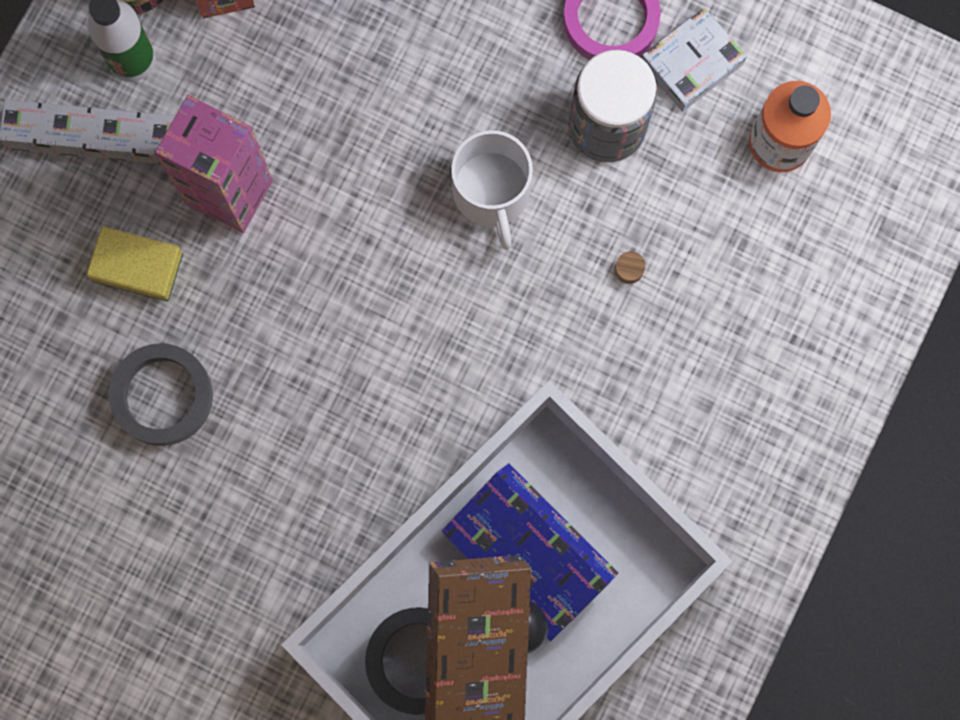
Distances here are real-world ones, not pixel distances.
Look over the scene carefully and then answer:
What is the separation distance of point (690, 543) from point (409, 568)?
0.962 feet

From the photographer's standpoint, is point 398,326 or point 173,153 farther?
point 398,326

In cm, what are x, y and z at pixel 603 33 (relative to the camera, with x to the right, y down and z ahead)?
(13.6, -36.0, 201.4)

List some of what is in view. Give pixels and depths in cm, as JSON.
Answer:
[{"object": "mug", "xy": [492, 180], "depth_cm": 198.1}, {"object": "jar", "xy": [612, 106], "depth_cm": 185.8}]

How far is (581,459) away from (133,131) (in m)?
0.592

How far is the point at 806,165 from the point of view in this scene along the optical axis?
1.990 m

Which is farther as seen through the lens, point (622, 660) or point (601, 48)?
point (601, 48)

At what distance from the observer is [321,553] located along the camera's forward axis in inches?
75.45

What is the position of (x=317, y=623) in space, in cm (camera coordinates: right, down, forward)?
(-16.3, 26.4, 183.0)

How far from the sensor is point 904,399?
9.510 ft

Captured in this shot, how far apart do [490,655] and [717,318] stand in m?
0.453

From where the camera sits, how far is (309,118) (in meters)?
1.996

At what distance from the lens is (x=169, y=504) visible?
192.4 cm

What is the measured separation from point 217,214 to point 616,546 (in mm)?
548

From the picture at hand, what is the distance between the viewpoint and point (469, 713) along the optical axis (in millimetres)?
1779

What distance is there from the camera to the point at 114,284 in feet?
6.369

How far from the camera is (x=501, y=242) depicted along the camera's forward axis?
76.44 inches

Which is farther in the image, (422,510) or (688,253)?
(688,253)
